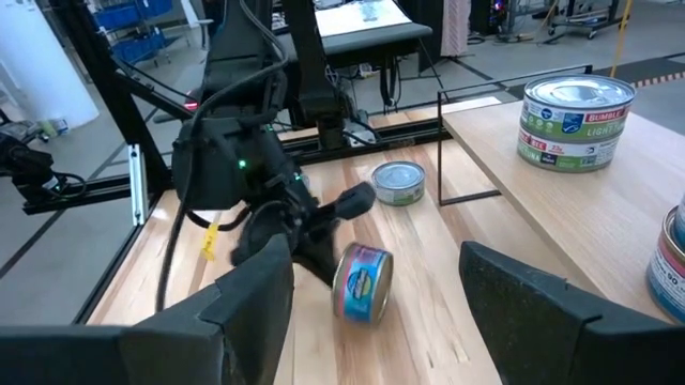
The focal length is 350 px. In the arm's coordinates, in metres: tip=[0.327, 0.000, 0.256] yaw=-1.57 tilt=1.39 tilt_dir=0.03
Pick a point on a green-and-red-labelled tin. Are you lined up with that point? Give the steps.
Green-and-red-labelled tin: at (667, 265)
Going straight down, the gripper lands: below the picture
Gap right in the picture ≈ 0.156 m
Gap up in the picture ≈ 0.059 m
Picture right, in the arm's axes = (cos(yaw), sin(yaw)) = (cos(-1.57), sin(-1.57)) = (0.001, -1.000)
Picture up, in the arm's axes = (-sin(yaw), cos(yaw)) = (1.000, 0.001)
Move = gap right × picture right + gap up × picture up = 0.156 × (0.001, -1.000) + 0.059 × (1.000, 0.001) = (0.059, -0.156) m
New position = tip + move = (0.327, 0.000) + (0.059, -0.156) = (0.386, -0.156) m
Length of the move = √(0.059² + (-0.156)²) = 0.167 m
Lined up (within 0.02 m)? 0.167 ≥ 0.02, so no
